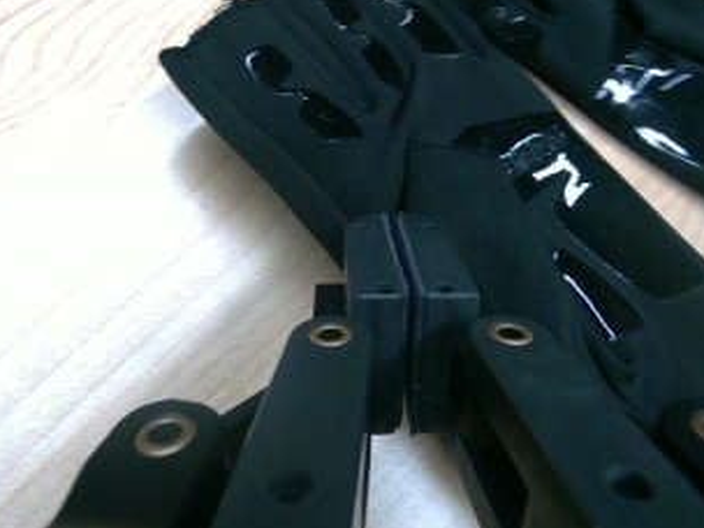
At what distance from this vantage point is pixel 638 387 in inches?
4.54

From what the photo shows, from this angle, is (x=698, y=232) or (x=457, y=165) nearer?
(x=457, y=165)

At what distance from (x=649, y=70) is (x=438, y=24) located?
7.5 cm

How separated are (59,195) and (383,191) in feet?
0.25

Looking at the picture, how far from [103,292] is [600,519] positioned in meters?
0.10

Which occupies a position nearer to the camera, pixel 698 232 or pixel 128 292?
pixel 128 292

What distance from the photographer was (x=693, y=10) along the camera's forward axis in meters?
0.18

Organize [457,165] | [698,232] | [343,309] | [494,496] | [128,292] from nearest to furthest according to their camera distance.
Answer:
[494,496], [343,309], [128,292], [457,165], [698,232]

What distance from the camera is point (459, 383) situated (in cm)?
8.2

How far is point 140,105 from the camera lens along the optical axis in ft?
0.43

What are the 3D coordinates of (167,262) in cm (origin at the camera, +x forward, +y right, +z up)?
(11.6, -4.2, 0.0)

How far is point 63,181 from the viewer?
0.12 meters

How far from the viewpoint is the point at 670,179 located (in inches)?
6.57

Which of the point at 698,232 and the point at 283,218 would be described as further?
the point at 698,232

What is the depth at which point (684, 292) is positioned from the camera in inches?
5.21

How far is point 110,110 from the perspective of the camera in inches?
5.01

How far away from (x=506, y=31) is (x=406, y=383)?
0.438 ft

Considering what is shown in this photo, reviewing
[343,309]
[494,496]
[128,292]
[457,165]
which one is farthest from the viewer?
[457,165]

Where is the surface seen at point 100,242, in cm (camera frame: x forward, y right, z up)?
(11.5, -5.7, 0.5)

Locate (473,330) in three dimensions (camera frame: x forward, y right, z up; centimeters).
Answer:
(7.6, 1.8, -1.0)

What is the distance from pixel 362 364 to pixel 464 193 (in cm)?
7.7

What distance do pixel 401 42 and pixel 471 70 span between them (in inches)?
0.94

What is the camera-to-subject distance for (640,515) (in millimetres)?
45
